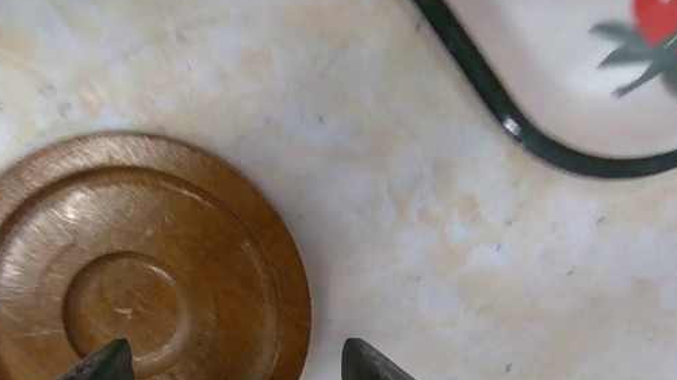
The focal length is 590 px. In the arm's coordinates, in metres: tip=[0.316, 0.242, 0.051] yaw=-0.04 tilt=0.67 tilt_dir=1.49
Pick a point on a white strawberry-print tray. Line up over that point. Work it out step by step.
White strawberry-print tray: at (628, 45)
Where the gripper would land: (235, 317)
Error right in the image ≈ 0.112 m
Error up in the image ≈ 0.080 m
Image right, in the arm's axes = (cos(yaw), sin(yaw)) = (cos(-0.04), sin(-0.04)) = (0.999, -0.040)
Image up, in the arm's axes = (-sin(yaw), cos(yaw)) = (0.040, 0.999)
Move = error right × image right + error up × image up = 0.112 × (0.999, -0.040) + 0.080 × (0.040, 0.999) = (0.115, 0.075) m
New position = tip + move = (0.316, 0.242) + (0.115, 0.075) = (0.431, 0.317) m
Length of the move = √(0.115² + 0.075²) = 0.137 m
Lined up already (within 0.02 m)? 0.137 ≥ 0.02, so no
